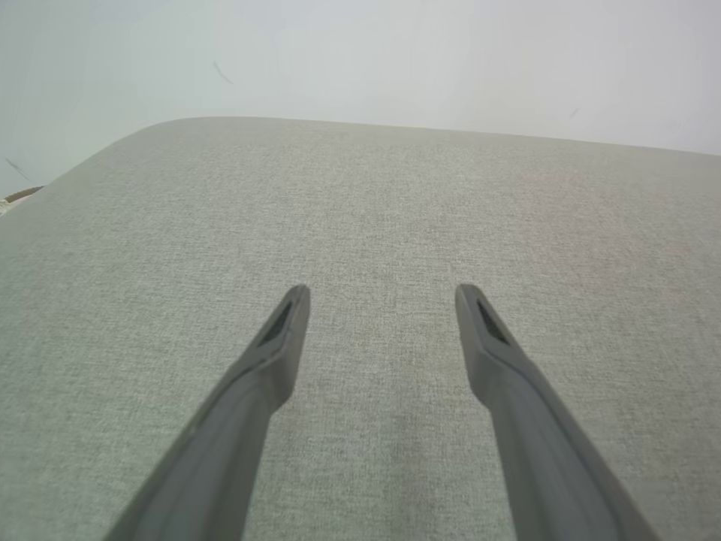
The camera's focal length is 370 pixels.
[request] Figure out whether the surface at 154,322 or the surface at 423,445 is nearer the camera.
[reply] the surface at 423,445
[request] Depth reading at the surface at 293,155? A rough figure will do.
[reply] 326 mm
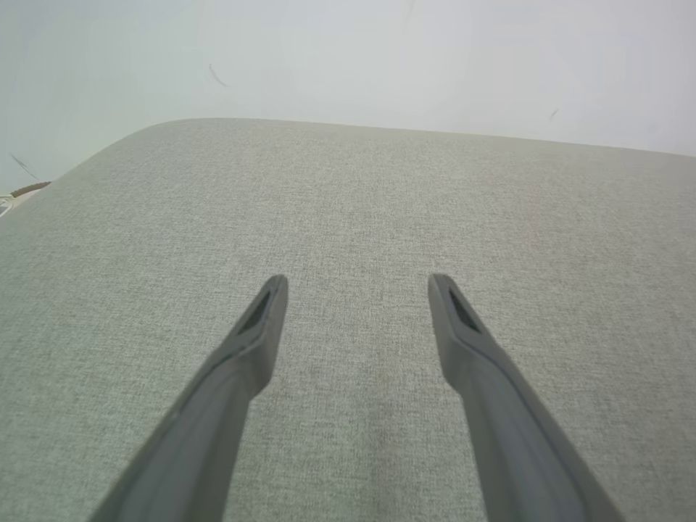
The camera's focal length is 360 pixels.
[request] Figure out whether the surface at 73,491 or the surface at 222,73 is nearer the camera.
[reply] the surface at 73,491
[request] Depth reading at the surface at 447,449? A rough figure will do.
[reply] 151 mm
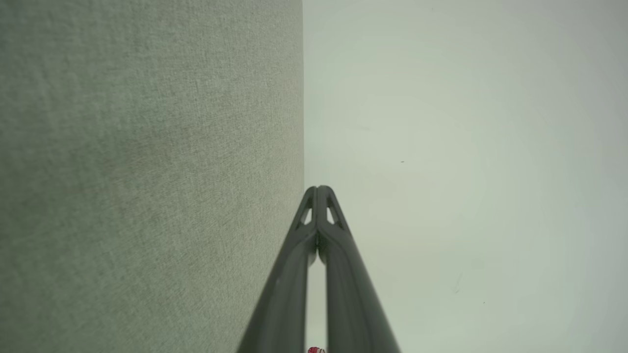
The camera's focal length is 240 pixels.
[request] Depth reading at the surface at 430,92? A rough figure will do.
[reply] 401 mm
